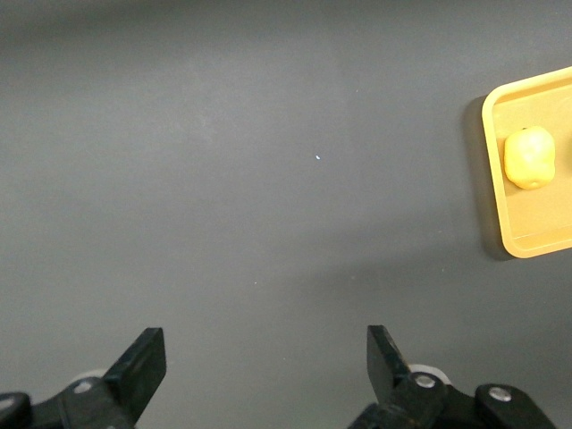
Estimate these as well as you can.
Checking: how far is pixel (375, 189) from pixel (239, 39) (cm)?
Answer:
30.4 cm
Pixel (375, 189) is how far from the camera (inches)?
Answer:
21.4 in
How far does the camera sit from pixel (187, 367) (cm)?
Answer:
59.5 cm
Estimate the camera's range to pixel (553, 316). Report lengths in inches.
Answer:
22.6 in
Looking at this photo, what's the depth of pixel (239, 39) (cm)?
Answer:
50.8 cm
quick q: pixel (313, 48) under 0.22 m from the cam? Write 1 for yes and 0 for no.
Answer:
0
